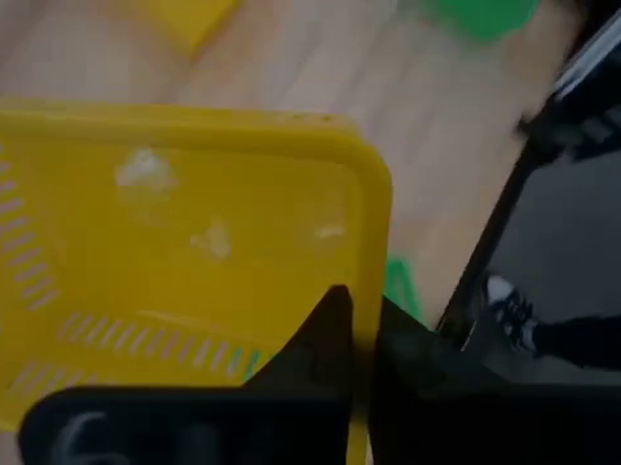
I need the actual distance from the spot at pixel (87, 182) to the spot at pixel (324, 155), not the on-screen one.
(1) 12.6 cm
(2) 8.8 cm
(1) 12.6 cm

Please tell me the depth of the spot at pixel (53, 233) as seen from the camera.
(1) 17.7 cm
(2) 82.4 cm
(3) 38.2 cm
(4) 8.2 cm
(1) 17.7 cm

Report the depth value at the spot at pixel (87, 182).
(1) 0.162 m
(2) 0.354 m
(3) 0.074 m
(1) 0.162 m

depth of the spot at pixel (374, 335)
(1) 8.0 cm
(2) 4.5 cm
(1) 8.0 cm

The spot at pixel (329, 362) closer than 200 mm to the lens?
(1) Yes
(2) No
(1) Yes

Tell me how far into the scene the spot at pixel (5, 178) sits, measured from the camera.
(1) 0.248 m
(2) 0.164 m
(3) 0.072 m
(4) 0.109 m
(2) 0.164 m

